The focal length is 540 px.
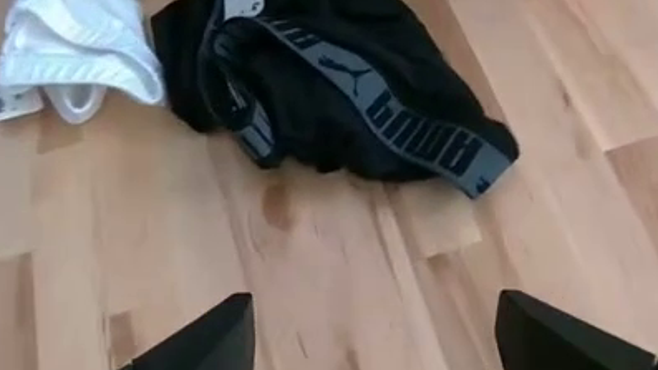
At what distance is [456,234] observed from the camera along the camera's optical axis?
0.31m

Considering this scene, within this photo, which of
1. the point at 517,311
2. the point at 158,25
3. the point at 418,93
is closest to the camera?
the point at 517,311

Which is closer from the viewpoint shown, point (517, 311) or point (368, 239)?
point (517, 311)

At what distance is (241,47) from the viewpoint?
1.069ft

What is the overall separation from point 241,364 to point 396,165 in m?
0.24

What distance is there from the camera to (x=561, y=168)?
324mm

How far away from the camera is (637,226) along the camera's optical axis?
30.3 centimetres

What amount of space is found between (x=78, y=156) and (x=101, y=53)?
0.07 meters

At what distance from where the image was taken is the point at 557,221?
1.014ft

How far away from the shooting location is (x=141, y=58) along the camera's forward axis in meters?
0.36

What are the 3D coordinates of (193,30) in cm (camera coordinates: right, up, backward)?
(-9.0, 10.2, -36.4)

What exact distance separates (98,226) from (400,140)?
19.7 cm

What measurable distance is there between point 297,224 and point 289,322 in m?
0.06

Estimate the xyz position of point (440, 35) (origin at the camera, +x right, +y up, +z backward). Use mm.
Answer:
(77, 103, -378)

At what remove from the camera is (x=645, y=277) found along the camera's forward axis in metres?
0.29

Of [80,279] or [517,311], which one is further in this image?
[80,279]

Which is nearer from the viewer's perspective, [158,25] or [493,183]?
[493,183]

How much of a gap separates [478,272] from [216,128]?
19.3 centimetres

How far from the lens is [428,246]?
31.1 centimetres

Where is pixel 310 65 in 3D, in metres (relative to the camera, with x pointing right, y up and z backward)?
(-0.010, 0.068, -0.313)

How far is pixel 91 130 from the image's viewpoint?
376 millimetres

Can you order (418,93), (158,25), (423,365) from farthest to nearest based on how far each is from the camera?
(158,25) > (418,93) > (423,365)

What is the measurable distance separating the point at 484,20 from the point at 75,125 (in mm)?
294
